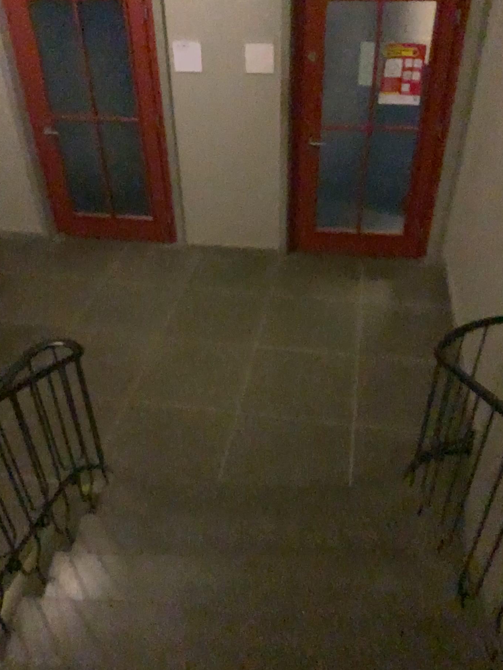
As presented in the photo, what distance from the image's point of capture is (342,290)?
4.76 metres

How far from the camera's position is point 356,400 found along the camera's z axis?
149 inches

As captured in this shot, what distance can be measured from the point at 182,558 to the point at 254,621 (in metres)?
0.50

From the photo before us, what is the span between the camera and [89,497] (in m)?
2.79

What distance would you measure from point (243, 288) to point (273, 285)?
0.82ft

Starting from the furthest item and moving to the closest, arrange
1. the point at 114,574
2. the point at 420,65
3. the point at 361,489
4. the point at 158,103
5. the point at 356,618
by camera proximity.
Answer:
the point at 158,103
the point at 420,65
the point at 361,489
the point at 114,574
the point at 356,618

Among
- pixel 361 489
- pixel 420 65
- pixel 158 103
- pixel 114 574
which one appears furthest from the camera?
pixel 158 103

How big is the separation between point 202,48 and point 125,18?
0.62 metres

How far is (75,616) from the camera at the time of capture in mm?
2074

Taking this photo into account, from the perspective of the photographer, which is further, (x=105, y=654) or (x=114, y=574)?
(x=114, y=574)

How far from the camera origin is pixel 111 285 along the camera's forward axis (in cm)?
489

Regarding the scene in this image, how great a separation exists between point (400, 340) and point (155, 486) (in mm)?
2081

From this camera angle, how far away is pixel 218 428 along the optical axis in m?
3.59

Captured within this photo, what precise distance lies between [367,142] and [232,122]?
1072mm

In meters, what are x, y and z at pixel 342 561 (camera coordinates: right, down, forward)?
(0.38, 0.93, 2.45)

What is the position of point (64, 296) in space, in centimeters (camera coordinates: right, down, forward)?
(-150, -31, 476)

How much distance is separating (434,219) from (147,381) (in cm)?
266

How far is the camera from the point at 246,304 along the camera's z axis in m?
4.63

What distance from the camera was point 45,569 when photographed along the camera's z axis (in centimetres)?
234

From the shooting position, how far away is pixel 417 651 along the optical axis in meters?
1.96

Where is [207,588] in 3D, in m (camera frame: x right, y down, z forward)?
(-0.16, 0.95, 2.23)

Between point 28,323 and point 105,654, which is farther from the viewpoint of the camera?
point 28,323
